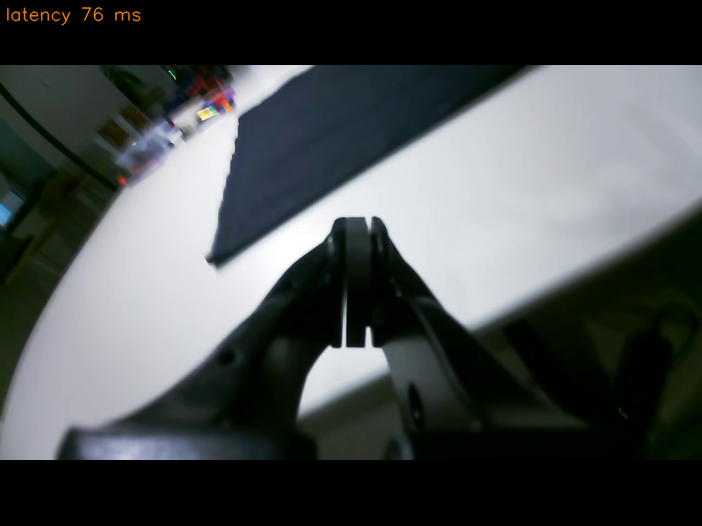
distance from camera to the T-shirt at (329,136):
36.7 cm.
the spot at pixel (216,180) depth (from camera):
51.5 cm.
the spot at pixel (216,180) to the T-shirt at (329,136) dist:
25.7 cm.
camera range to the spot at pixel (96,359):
35.0 cm.
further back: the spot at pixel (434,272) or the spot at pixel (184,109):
The spot at pixel (184,109).
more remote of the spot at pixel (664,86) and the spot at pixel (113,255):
The spot at pixel (113,255).
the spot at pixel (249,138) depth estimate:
55.4 cm.
